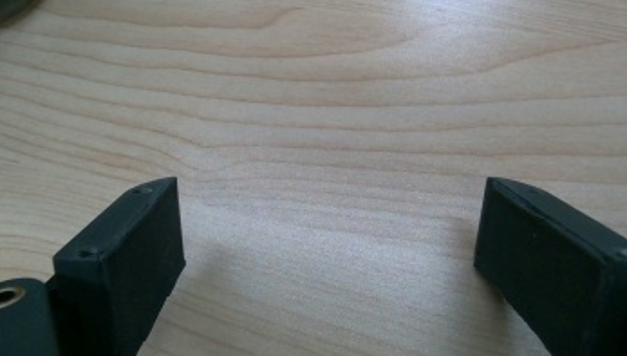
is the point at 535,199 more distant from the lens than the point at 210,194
no
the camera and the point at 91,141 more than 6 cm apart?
yes
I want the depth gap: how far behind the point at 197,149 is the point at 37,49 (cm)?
2.5 cm
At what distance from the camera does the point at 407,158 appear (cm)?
11.9 cm
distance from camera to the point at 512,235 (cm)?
7.8 cm
